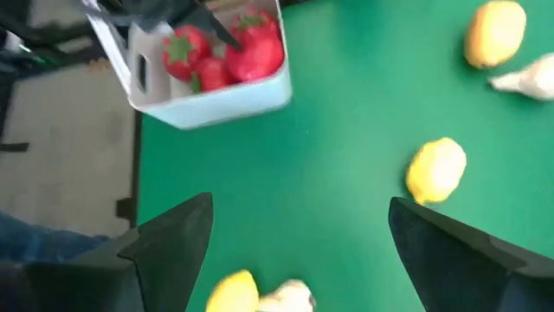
**To tow the yellow lemon at pixel [497, 27] closer to the centre of the photo, which side of it should the rope be tied to, right or left? Return JSON.**
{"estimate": "left"}

**In a mirrored copy of the camera image, which side of the yellow lemon at pixel [497, 27] would the round red toy fruit at pixel [253, 61] appear on: left or right? Return JSON.**
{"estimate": "right"}

**Should an alarm that triggers when the red tomato at pixel [187, 48] is left of the gripper in the camera view stay silent? Return JSON.**
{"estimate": "no"}

